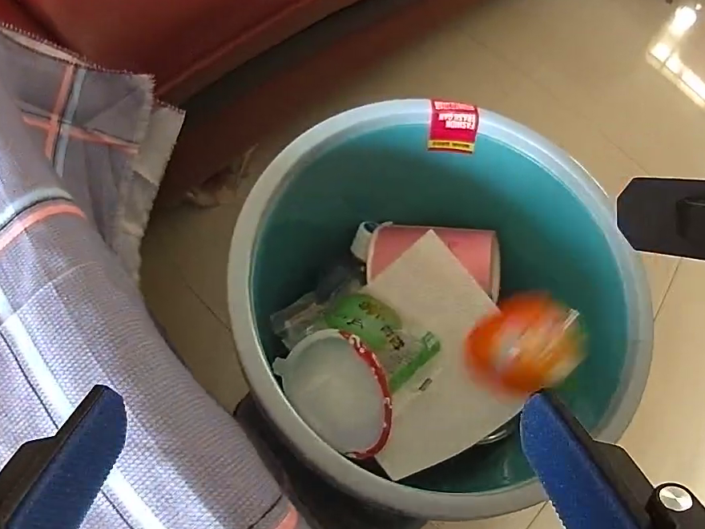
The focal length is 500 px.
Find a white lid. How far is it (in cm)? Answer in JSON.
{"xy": [338, 391], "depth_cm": 25.2}
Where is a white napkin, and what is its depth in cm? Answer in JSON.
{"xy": [437, 298], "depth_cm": 31.4}
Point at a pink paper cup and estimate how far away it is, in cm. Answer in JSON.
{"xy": [461, 250], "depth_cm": 32.1}
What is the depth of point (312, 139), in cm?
26.5
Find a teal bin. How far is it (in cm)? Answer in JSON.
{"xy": [614, 250], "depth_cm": 25.8}
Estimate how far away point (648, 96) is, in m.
0.97
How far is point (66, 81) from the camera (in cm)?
32.6
